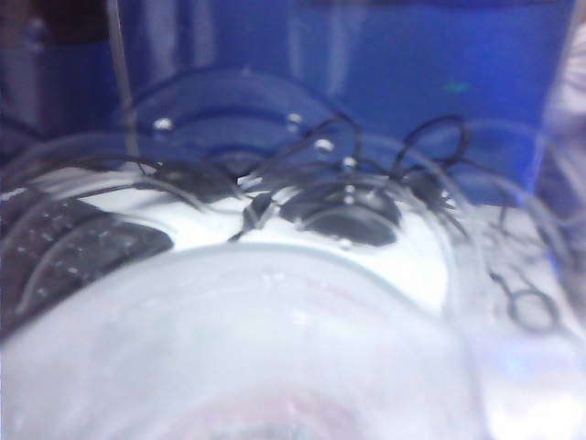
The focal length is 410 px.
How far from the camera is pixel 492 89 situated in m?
0.49

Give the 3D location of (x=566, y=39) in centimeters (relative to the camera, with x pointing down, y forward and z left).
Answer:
(-20.0, 45.8, -29.2)

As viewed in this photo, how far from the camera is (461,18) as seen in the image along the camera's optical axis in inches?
18.51

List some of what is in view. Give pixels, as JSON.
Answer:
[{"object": "blue partition", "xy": [366, 82]}, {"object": "clear plastic bottle", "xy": [239, 340]}, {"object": "black keyboard", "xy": [64, 252]}, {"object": "white table", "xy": [403, 266]}]

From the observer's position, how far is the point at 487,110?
50.2 centimetres

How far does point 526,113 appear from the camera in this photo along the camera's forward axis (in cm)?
49.7

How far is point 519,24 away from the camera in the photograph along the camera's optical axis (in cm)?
46.0

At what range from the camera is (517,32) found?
1.522 ft

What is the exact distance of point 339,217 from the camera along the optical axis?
1.110 ft

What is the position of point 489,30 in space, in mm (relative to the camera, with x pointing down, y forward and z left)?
(-213, 469, -211)

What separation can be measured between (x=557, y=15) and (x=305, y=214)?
0.36 metres

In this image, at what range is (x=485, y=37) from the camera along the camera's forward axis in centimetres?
47.2
